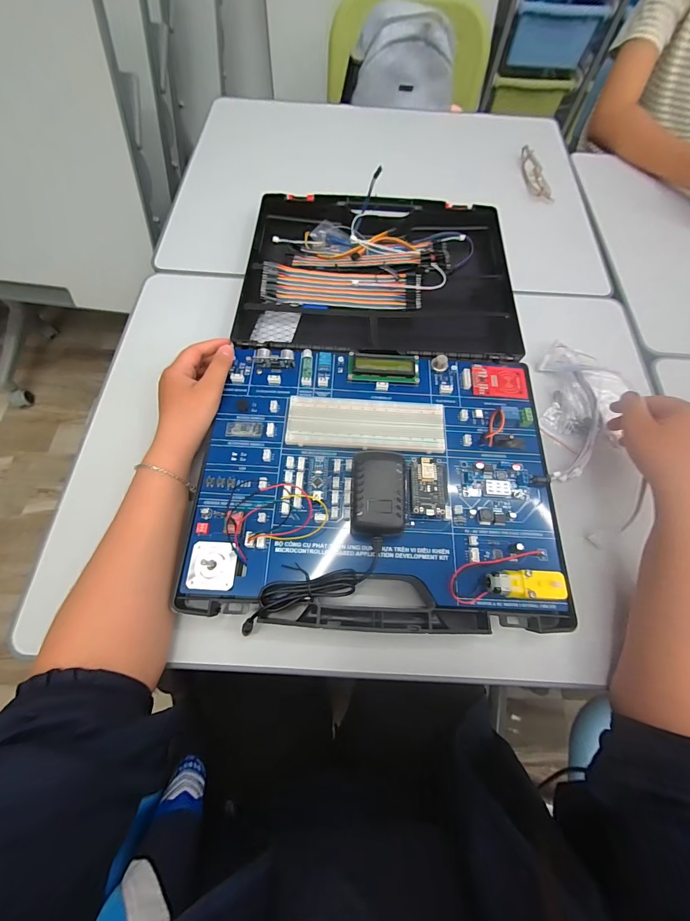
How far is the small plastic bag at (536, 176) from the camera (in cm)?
61.9
